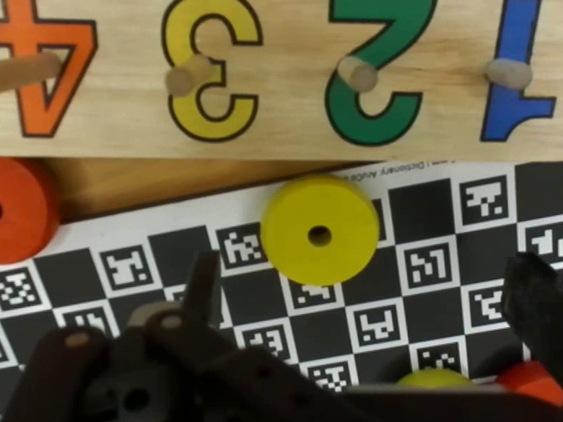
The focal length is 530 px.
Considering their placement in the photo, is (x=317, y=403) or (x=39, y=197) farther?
(x=39, y=197)

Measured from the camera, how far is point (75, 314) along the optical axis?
7.21 inches

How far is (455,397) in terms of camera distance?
0.096 meters

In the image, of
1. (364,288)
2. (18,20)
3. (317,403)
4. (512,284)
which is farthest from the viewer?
(364,288)

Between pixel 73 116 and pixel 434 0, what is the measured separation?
0.336 ft

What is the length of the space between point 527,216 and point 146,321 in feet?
0.415

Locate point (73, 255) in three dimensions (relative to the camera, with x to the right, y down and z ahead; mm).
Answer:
(-69, 15, 175)

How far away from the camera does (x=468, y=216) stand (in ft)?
0.572

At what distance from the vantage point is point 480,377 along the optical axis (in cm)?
19.9

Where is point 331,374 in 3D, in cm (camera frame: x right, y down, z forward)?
(1.8, 6.0, 19.6)

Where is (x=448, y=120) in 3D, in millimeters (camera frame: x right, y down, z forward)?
(47, -25, 150)

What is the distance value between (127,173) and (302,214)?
58 mm

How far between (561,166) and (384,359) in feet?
0.289

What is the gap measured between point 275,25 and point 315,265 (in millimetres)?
74

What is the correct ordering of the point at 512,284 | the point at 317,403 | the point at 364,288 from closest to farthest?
the point at 317,403, the point at 512,284, the point at 364,288

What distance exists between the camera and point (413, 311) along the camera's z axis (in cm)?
18.7

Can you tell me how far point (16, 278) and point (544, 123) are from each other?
6.79 inches

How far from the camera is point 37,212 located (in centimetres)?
16.0

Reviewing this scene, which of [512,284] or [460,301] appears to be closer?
[512,284]

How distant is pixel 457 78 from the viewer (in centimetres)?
14.6

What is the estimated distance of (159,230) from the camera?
0.567ft

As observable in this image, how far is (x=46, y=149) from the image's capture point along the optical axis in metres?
0.150

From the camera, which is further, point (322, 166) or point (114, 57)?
point (322, 166)
